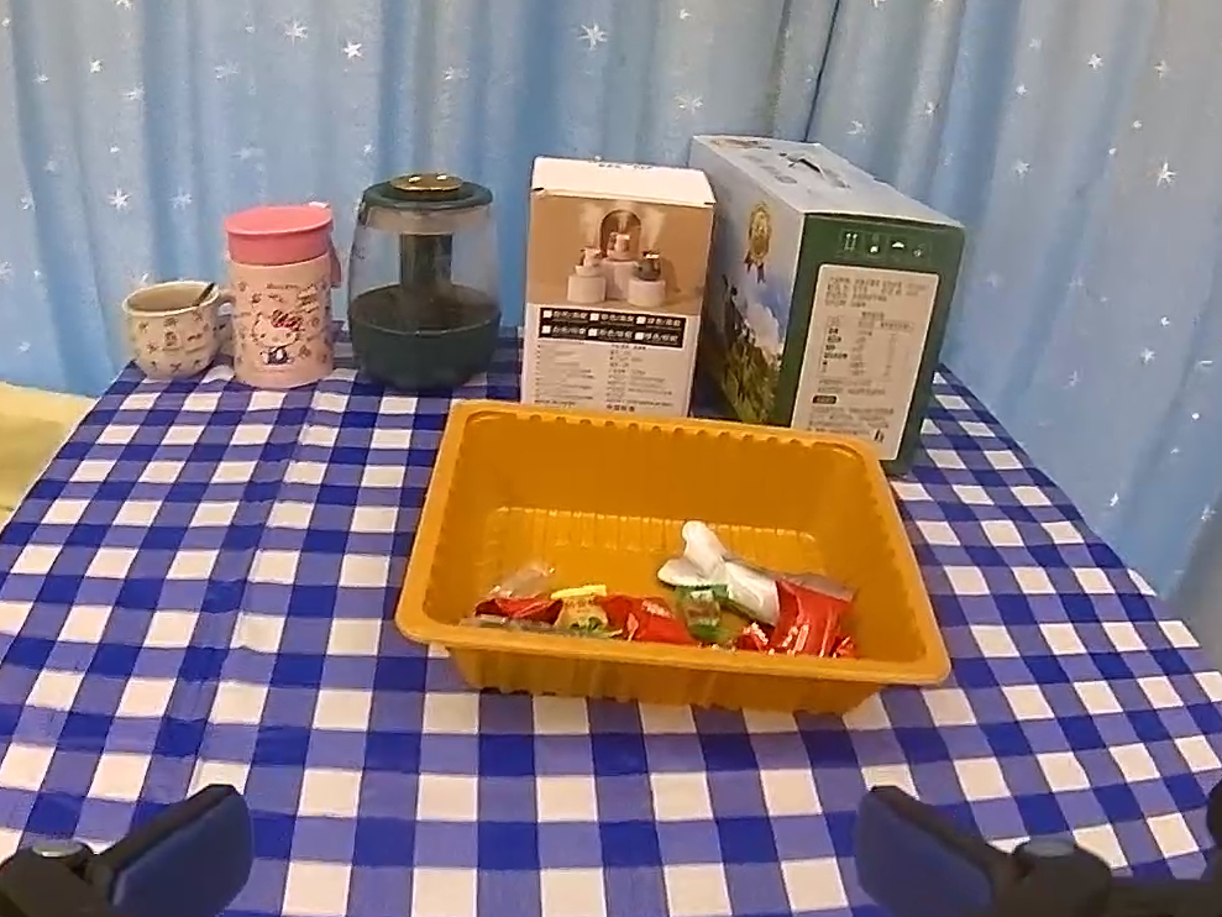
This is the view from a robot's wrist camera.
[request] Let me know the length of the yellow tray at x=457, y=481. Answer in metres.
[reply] 0.272 metres
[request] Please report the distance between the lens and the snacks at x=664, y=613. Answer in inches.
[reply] 19.2 inches
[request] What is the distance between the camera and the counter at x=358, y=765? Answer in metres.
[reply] 0.431 metres
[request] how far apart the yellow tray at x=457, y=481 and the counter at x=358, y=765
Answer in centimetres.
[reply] 17.7 centimetres
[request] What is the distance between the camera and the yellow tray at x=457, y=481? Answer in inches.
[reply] 20.7 inches
